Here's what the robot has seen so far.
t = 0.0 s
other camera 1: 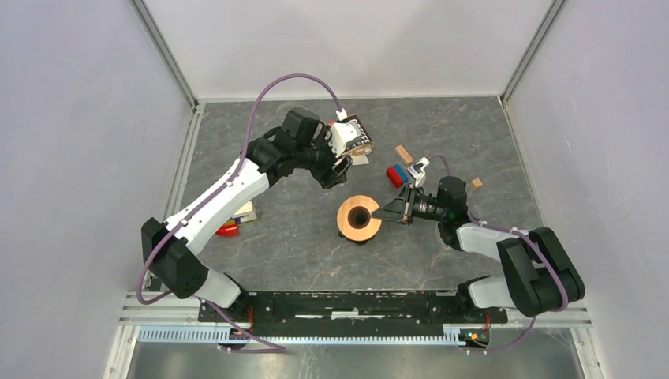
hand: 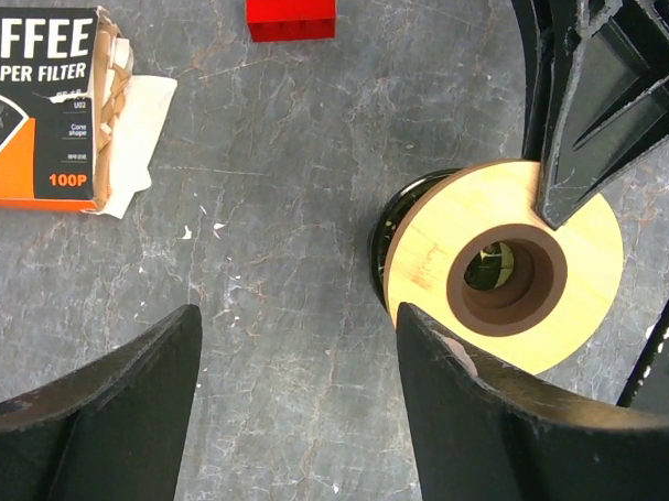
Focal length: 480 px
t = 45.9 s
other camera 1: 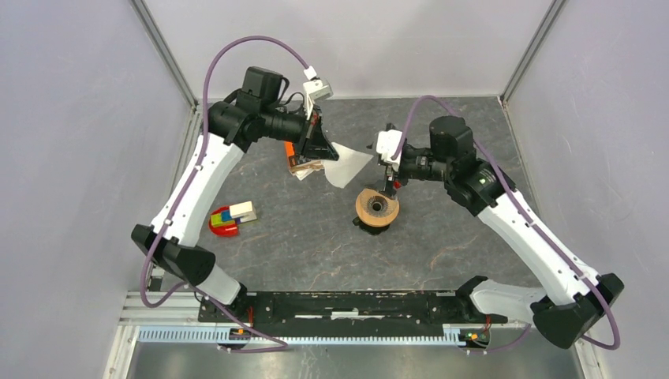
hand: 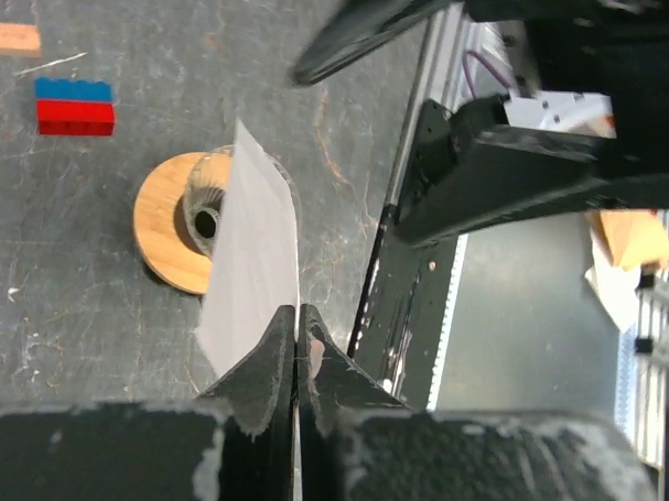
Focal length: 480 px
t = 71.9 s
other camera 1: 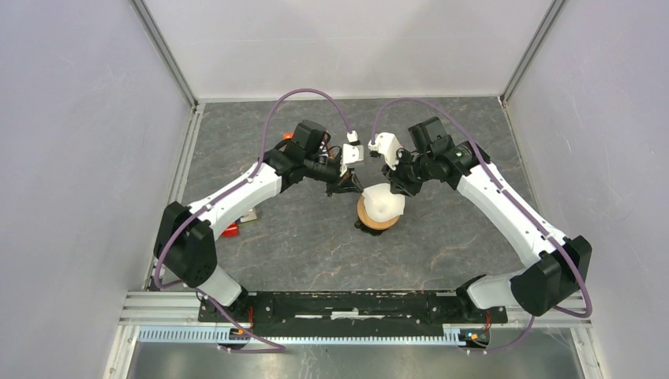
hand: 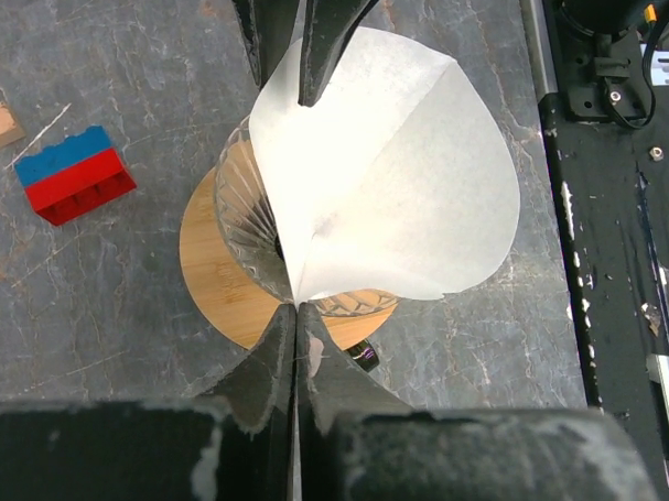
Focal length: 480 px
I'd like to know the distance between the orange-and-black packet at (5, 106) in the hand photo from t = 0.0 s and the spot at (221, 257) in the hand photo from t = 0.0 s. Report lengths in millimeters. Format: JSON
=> {"result_mm": 180}
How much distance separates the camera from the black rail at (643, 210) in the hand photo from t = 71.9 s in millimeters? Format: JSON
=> {"result_mm": 379}
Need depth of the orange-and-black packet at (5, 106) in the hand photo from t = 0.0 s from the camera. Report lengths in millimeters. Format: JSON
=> {"result_mm": 307}
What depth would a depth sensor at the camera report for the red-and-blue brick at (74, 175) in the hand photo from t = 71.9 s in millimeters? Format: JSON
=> {"result_mm": 305}
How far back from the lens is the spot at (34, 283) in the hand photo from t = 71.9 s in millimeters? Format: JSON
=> {"result_mm": 314}
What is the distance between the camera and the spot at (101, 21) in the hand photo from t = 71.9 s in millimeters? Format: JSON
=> {"result_mm": 371}
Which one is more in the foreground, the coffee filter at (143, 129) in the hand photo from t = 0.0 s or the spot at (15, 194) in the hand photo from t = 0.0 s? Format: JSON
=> {"result": "spot at (15, 194) in the hand photo from t = 0.0 s"}
